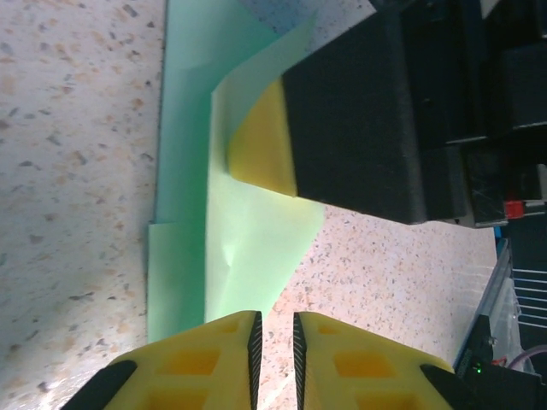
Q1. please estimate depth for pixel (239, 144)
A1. 12.1 cm

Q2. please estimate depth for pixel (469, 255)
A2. 41.4 cm

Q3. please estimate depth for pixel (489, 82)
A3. 8.4 cm

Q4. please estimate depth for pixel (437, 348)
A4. 32.5 cm

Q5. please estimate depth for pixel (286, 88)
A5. 9.7 cm

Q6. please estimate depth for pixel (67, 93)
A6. 10.2 cm

